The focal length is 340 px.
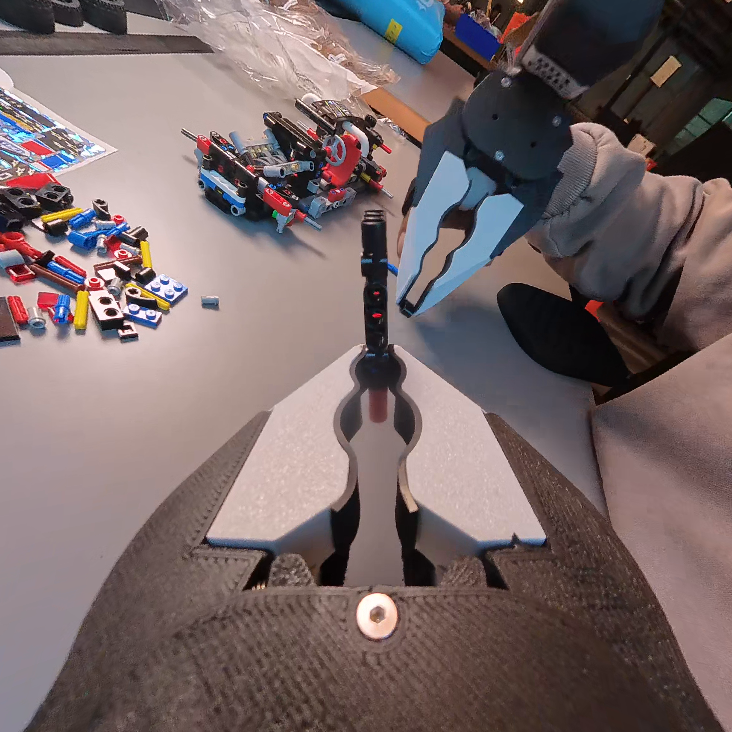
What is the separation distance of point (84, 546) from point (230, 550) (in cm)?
10.6

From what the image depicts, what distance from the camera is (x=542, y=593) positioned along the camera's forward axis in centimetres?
5.4

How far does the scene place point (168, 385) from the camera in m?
0.177

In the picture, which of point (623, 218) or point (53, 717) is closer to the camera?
point (53, 717)

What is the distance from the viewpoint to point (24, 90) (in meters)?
0.263

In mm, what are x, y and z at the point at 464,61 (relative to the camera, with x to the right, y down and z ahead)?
(627, -1900, 2237)

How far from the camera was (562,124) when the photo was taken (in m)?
0.225

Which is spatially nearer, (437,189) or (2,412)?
(2,412)

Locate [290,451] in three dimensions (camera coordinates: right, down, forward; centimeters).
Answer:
(-1.8, 2.1, 8.3)

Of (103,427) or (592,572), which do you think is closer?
(592,572)

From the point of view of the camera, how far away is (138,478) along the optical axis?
0.147m

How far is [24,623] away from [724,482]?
0.356 m

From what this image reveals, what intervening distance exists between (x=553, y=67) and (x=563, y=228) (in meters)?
0.143

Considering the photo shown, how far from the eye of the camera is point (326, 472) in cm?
7.7

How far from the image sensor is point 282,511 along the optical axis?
68 mm

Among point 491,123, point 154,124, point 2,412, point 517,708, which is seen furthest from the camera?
point 154,124

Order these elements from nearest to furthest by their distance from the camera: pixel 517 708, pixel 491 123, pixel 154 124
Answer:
pixel 517 708 < pixel 491 123 < pixel 154 124

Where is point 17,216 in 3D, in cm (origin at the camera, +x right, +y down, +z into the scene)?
(-17.8, -7.5, 18.8)

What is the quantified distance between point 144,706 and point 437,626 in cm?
3.8

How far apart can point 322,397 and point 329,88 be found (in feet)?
1.512

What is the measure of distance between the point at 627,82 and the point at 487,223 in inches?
239.63

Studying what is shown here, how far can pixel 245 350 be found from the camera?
20.9 cm

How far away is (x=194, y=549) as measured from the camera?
0.204 feet
